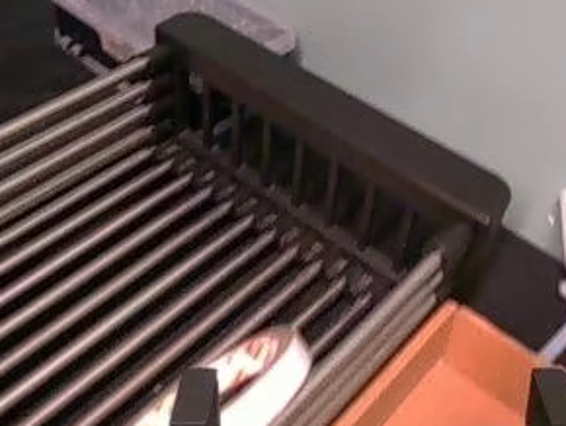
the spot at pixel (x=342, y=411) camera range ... 31.9 centimetres.
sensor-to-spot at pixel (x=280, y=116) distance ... 38.8 centimetres.
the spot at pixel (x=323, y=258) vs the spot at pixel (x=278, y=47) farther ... The spot at pixel (x=278, y=47).
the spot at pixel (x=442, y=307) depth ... 35.8 centimetres.
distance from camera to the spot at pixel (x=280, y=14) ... 52.0 centimetres.
